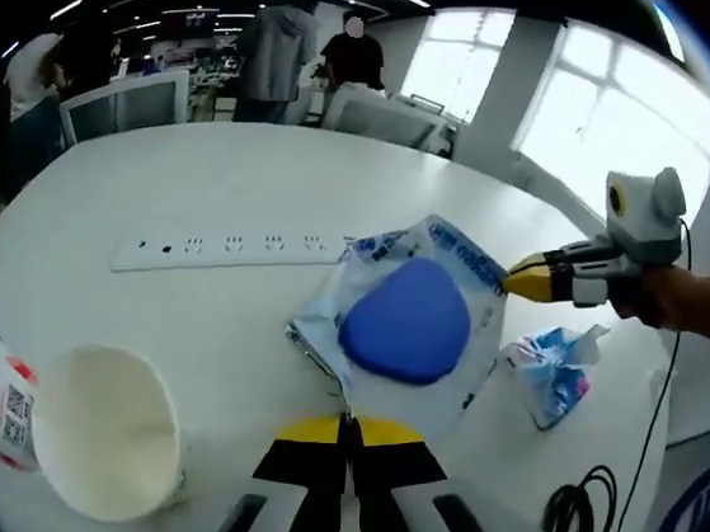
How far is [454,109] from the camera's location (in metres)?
2.91

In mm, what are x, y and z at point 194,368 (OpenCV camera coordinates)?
(-115, 71, 158)

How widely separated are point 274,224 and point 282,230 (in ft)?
0.05

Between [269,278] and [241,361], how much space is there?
85 mm

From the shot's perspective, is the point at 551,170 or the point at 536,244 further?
the point at 551,170

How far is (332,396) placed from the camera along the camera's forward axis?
170 mm

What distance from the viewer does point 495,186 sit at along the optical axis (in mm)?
676

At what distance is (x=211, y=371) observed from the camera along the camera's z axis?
0.16 m

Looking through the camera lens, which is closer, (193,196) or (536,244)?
(193,196)

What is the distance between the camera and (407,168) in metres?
0.55

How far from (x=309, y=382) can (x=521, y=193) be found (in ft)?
2.81

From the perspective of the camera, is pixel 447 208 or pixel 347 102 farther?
pixel 347 102

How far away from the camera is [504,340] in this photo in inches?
9.66

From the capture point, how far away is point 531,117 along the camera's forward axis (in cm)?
199.2

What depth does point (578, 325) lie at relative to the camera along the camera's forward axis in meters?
0.30

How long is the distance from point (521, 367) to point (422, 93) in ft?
13.98

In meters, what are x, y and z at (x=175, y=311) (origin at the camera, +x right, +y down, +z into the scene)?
(-0.149, 0.035, 0.187)

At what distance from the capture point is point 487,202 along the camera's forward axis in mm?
538

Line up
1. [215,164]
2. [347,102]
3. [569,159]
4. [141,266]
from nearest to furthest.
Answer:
[141,266] < [215,164] < [347,102] < [569,159]

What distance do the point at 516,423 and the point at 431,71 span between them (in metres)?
4.32

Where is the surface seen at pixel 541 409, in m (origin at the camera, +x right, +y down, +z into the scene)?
(0.175, 0.130, 0.181)

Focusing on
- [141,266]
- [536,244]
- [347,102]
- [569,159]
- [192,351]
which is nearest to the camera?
[192,351]

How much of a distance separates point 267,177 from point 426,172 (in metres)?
0.35
